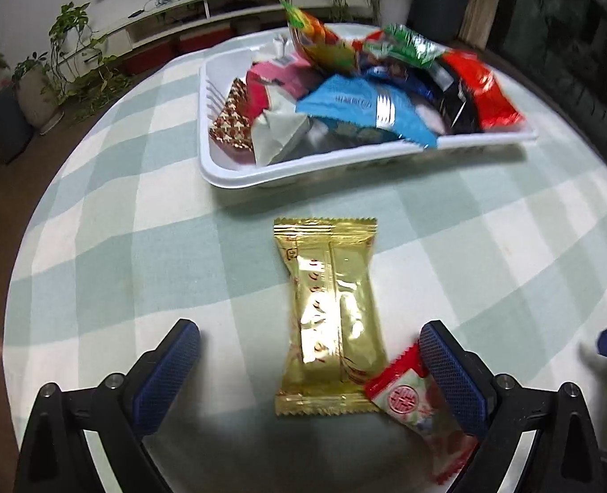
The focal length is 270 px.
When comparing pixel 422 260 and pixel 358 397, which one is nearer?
pixel 358 397

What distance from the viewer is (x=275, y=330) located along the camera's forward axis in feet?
0.422

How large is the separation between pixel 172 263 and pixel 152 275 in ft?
0.049

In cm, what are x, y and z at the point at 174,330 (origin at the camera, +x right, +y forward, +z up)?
(-5.5, 10.4, -3.5)

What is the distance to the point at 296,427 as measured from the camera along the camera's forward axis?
4.17 inches

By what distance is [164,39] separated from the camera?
3.877ft

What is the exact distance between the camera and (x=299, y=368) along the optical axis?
0.356 feet

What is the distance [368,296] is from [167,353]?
0.088 meters

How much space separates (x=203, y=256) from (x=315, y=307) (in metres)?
0.071

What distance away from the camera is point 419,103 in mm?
182

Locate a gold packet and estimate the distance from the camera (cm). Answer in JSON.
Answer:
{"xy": [333, 317], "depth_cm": 11.7}

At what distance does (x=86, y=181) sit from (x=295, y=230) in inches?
8.10

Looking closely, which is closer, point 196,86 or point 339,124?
point 339,124

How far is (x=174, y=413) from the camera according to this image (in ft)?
0.352

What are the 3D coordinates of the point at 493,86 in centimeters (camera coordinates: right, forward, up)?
(17.3, 17.4, 14.6)

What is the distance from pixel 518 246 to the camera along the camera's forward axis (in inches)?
5.70

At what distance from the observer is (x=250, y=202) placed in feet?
0.541

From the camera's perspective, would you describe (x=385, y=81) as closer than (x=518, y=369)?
No

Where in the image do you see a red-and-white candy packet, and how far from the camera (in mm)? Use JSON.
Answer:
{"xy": [420, 410], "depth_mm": 96}

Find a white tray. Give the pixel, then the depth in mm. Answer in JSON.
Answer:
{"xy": [247, 174], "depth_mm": 133}
